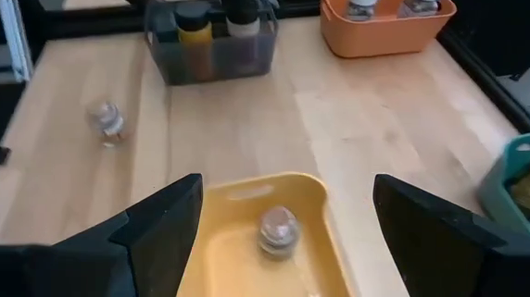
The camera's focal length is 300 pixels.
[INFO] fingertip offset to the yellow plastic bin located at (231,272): Left by 41 millimetres, down by 185 millimetres and forward by 142 millimetres.
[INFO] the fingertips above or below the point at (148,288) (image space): Above.
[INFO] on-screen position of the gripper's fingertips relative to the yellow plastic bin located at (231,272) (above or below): Above.
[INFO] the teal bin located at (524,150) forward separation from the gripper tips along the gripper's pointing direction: 204 millimetres.
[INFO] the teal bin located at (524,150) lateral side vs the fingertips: Right.
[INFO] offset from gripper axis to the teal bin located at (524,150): Right by 278 millimetres and down by 76 millimetres.
